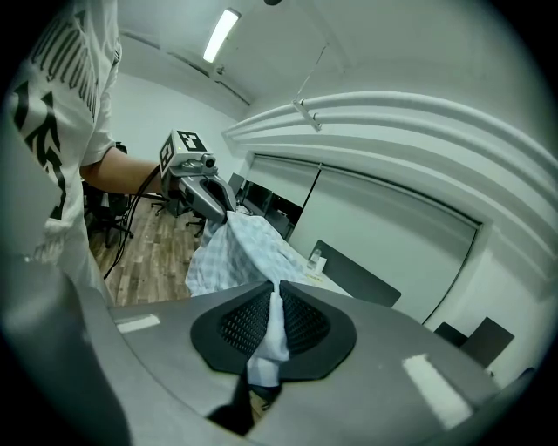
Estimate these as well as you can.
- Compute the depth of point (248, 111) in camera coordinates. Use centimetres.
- Roughly 294.0 cm.
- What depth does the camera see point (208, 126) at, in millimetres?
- Roughly 2612 mm.
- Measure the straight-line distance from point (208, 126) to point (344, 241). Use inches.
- Roughly 147.3 in.
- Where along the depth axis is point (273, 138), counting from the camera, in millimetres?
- Roughly 1962 mm.
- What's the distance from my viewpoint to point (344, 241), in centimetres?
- Roughly 127.1 cm.
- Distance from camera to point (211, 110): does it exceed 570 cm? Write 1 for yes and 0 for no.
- 0
